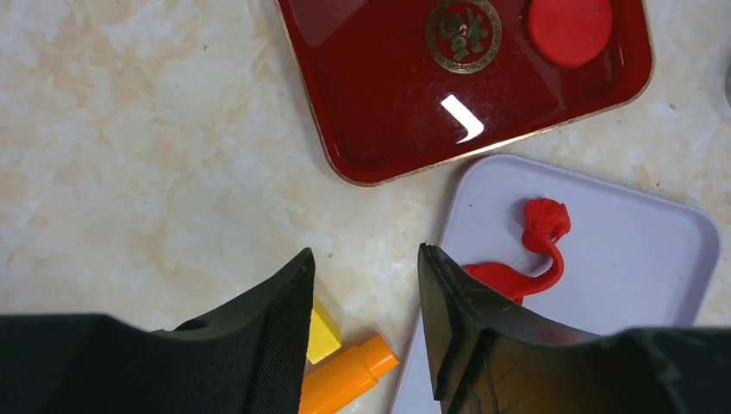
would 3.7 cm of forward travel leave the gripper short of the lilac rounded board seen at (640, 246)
yes
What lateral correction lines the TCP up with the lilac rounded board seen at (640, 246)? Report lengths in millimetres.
With respect to the gripper tips, the lateral displacement of the lilac rounded board seen at (640, 246) is 216 mm to the right.
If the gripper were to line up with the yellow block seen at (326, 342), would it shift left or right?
To center on the yellow block seen at (326, 342), the arm must translate left.
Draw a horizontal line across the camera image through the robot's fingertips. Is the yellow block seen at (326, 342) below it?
Yes.
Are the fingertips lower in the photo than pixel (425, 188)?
Yes.
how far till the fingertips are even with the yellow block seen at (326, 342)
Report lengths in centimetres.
The forward offset of the yellow block seen at (326, 342) from the gripper's fingertips along the tool axis is 1.3 cm.
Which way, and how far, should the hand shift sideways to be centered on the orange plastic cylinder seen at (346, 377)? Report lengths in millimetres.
The TCP must translate sideways to align with the orange plastic cylinder seen at (346, 377), by 18 mm to the left.
